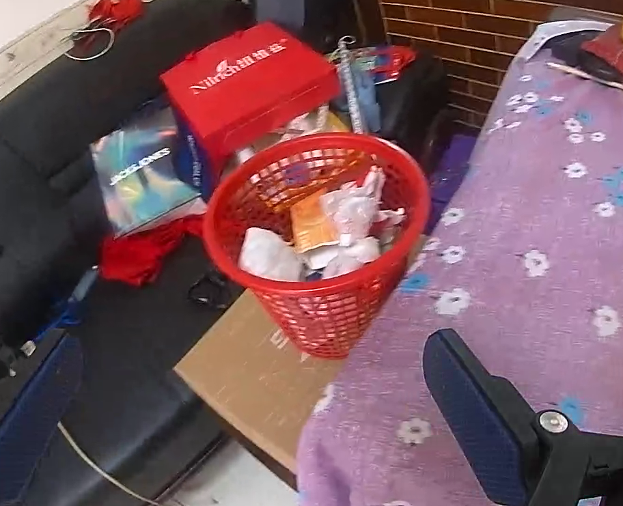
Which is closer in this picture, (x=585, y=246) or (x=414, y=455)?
(x=414, y=455)

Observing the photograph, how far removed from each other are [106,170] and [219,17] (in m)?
0.62

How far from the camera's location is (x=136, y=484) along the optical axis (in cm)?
69.7

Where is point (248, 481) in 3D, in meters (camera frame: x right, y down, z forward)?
(-0.140, 0.586, 0.954)

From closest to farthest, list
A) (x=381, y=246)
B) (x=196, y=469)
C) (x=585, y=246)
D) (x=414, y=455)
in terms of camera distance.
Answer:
(x=414, y=455) → (x=585, y=246) → (x=381, y=246) → (x=196, y=469)

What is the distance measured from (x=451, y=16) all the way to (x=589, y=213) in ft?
2.98

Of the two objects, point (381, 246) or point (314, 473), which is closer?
point (314, 473)

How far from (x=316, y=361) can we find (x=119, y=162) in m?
0.74

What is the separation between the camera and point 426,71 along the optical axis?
1059 mm

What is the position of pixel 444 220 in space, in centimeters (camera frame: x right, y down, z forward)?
(12.3, -2.8, 37.5)

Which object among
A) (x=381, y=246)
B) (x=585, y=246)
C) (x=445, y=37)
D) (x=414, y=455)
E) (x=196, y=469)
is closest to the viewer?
(x=414, y=455)

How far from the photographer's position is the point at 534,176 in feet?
1.24

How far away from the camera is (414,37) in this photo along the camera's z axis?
3.762 feet

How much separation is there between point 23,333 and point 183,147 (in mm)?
640

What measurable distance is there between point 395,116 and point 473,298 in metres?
0.81

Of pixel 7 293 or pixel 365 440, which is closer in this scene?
pixel 365 440

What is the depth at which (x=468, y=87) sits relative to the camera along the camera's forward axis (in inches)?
44.04

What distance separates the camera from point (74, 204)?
94.5 centimetres

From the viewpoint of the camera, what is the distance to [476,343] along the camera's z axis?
283 mm

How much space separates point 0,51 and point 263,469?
54.86 inches

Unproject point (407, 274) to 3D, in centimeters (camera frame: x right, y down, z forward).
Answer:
(8.2, 1.9, 35.1)

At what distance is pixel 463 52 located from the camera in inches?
41.32

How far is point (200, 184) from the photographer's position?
3.231 ft
